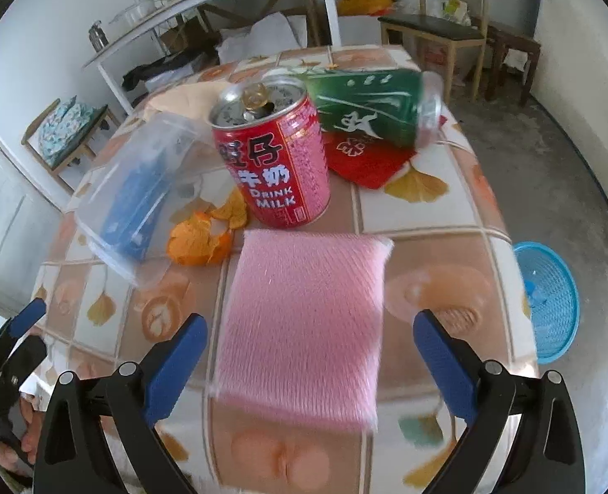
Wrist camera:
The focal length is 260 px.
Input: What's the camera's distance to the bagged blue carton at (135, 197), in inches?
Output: 8
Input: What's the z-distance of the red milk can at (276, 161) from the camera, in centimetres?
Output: 13
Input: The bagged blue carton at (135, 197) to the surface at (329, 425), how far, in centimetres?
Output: 23
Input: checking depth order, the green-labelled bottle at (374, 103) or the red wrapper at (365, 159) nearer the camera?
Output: green-labelled bottle
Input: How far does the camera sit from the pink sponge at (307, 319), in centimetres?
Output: 12
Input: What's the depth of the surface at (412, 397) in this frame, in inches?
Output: 4
